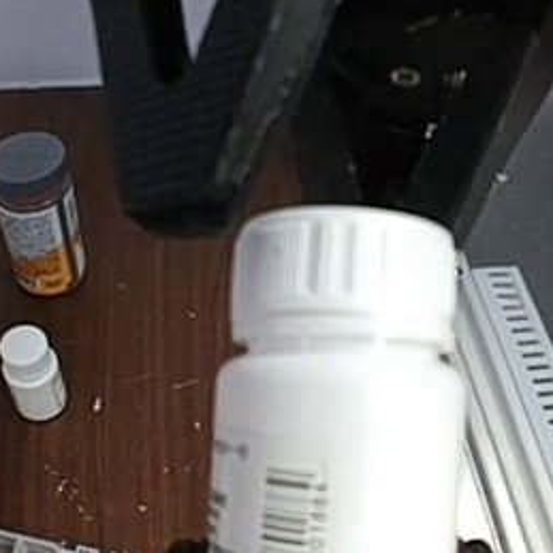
<question>On the screen, to get to the white cap located at (370, 274), which vertical direction does the white bottle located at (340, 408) need to take?</question>
<answer>up</answer>
<question>State which way the white cap located at (370, 274) must move sideways for it to be horizontally centred in the photo.</question>
<answer>left</answer>
<question>Is the white cap located at (370, 274) too broad to fit between fingers with a 3 centimeters opening? Yes or no?</question>
<answer>no</answer>
